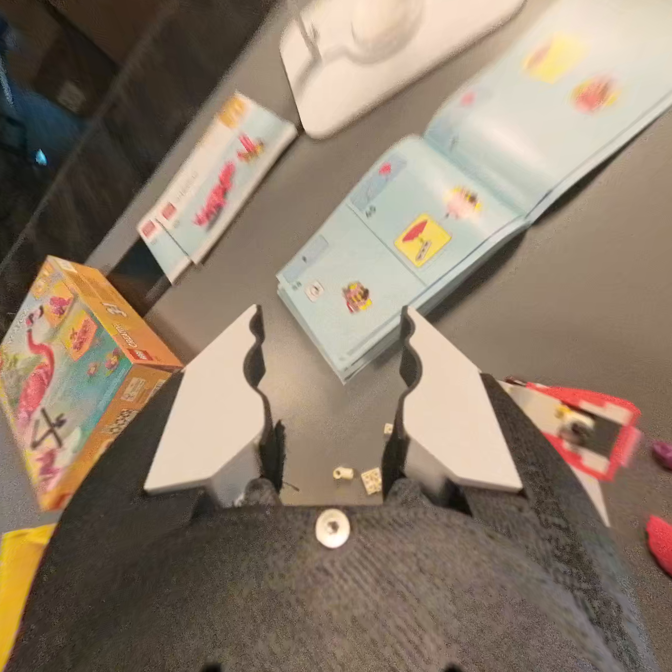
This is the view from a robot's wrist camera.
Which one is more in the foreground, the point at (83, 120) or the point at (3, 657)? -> The point at (3, 657) is closer to the camera.
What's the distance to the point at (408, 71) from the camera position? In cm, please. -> Roughly 27.1 cm from the viewpoint.
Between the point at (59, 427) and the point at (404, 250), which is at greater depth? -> The point at (59, 427).
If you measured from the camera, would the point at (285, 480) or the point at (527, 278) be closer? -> the point at (527, 278)
